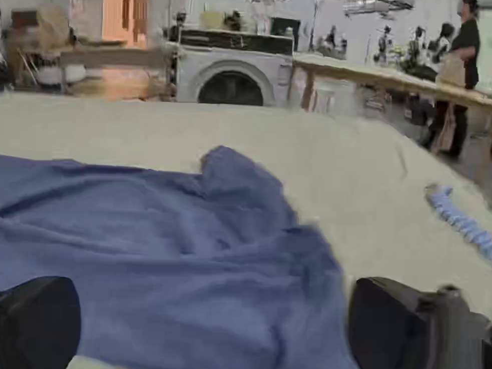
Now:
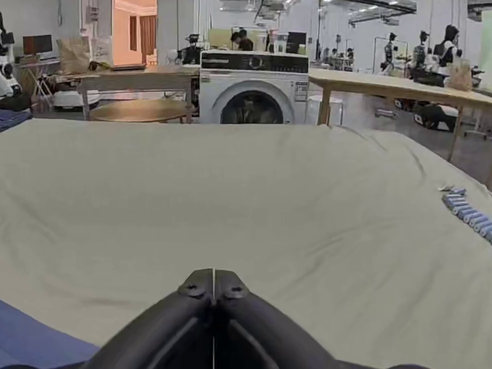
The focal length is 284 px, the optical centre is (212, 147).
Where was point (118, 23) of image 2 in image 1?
[110, 2]
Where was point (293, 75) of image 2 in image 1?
[276, 57]
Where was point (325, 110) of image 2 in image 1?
[308, 96]
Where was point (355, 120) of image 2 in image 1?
[341, 109]
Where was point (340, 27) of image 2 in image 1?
[336, 18]
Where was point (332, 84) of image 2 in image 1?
[317, 69]
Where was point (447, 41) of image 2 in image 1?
[442, 38]
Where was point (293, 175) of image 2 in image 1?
[258, 160]
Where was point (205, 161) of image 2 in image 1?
[164, 140]
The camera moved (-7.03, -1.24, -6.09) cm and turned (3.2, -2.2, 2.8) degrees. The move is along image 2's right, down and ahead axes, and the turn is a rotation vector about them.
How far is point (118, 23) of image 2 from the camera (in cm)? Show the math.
In image 1: (110, 2)
Lens distortion: too large to triangulate
Depth by eye ≈ 621.0 cm
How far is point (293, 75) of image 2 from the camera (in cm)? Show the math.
In image 1: (276, 57)
Lens distortion: small
Without the rotation = (276, 57) rotated by (-3.2, 2.2, -2.8) degrees = (282, 70)
Parallax in x = 282 − 293 = -11 px
Pixels from centre = 282 − 212 = 70 px
Depth = (focal length × move right − pixels from centre × move ahead) / parallax = (284 × (-7.03) − 70 × (-6.09)) / (-11) = (-1996.52 − (-426.3)) / (-11) = -1570.22 / (-11) = 142.7 cm
